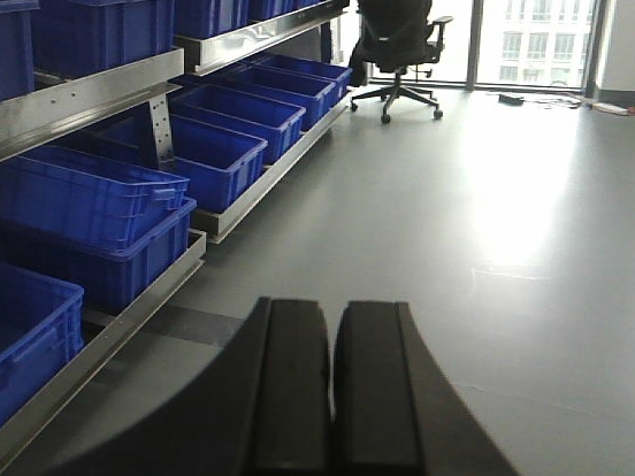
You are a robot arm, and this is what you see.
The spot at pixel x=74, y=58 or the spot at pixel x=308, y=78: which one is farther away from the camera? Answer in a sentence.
Ranking the spot at pixel x=74, y=58 and the spot at pixel x=308, y=78 by depth, the farther comes out as the spot at pixel x=308, y=78.
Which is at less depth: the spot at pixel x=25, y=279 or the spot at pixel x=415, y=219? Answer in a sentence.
Comparing how far the spot at pixel x=25, y=279 and the spot at pixel x=415, y=219 are from the camera, the nearer is the spot at pixel x=25, y=279.
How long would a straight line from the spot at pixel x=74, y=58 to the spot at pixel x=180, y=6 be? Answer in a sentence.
The estimated distance from the spot at pixel x=180, y=6 to the spot at pixel x=74, y=58 is 49 cm.
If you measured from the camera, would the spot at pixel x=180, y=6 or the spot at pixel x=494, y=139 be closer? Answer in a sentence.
In this photo, of the spot at pixel x=180, y=6 and the spot at pixel x=494, y=139, the one closer to the camera is the spot at pixel x=180, y=6.
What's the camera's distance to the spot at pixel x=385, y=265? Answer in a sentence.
Measured from the camera, the spot at pixel x=385, y=265 is 194 cm away.
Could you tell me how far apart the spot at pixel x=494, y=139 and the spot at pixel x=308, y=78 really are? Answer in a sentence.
The straight-line distance between the spot at pixel x=494, y=139 and the spot at pixel x=308, y=78 is 108 cm.
